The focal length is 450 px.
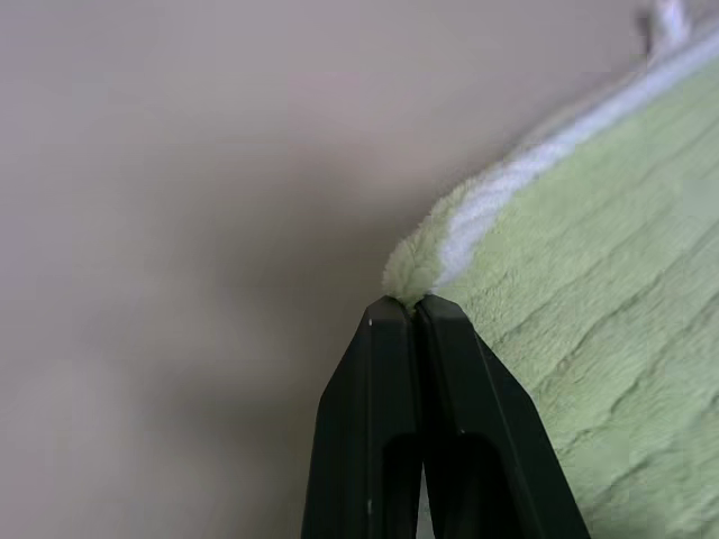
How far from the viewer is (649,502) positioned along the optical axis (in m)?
0.086

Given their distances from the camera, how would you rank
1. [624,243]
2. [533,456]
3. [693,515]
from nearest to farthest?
[533,456] → [693,515] → [624,243]

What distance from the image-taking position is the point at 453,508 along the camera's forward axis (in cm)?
6.5

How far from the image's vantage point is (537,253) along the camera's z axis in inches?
4.28

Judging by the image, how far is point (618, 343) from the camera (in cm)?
10.0

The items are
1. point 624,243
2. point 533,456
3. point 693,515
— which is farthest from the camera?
point 624,243

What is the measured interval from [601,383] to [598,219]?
0.046 metres

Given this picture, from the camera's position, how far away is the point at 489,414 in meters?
0.061

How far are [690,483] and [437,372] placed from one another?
2.53 inches

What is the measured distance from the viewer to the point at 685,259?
116 mm

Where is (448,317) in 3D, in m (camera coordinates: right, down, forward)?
(0.015, 0.008, 0.077)

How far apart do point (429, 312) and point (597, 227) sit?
67mm

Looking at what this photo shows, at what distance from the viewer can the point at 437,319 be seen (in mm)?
76

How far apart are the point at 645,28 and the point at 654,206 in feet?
0.401

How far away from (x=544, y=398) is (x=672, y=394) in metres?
0.030

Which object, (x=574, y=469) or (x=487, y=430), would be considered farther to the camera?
(x=574, y=469)

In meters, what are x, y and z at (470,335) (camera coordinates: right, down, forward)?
(0.018, 0.010, 0.073)

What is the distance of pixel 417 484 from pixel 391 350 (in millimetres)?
20

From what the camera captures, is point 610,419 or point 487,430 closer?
point 487,430

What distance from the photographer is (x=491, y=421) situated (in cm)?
6.0

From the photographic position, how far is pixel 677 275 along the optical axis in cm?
11.3

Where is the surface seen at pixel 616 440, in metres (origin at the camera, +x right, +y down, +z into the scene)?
(0.054, 0.035, 0.091)

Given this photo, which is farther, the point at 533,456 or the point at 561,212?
the point at 561,212
